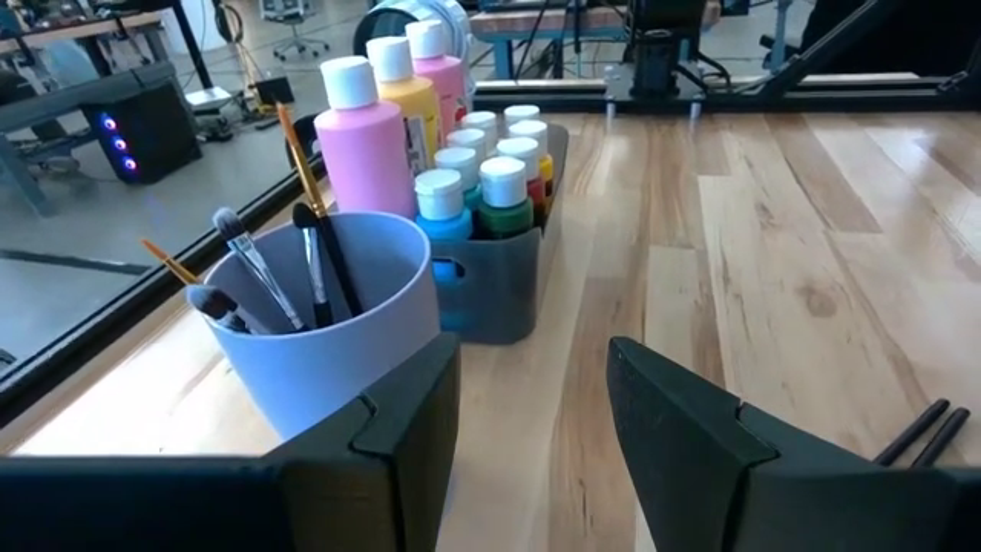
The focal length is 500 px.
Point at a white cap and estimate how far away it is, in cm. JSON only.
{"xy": [348, 78], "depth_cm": 26.3}
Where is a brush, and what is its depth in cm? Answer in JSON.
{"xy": [226, 221], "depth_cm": 16.3}
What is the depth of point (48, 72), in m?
3.183
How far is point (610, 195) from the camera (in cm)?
48.0
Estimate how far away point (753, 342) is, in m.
0.300
